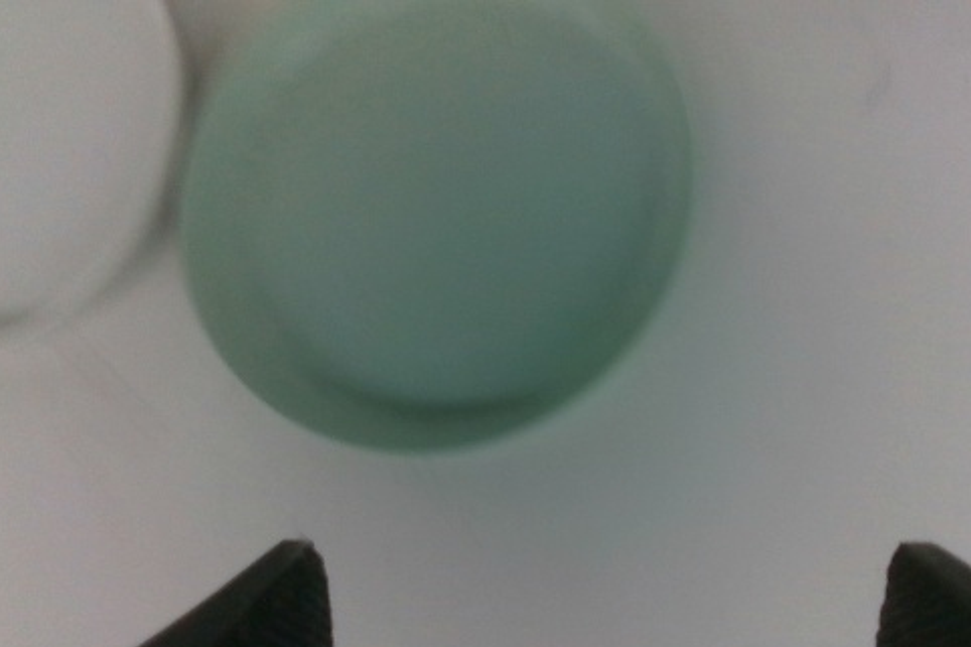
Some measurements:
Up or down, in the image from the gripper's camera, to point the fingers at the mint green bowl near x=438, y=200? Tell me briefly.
Up from the camera's view.
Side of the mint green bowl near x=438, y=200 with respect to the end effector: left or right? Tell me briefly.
Left, I think.
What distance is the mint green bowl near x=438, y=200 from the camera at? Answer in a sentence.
The depth is 0.328 m.
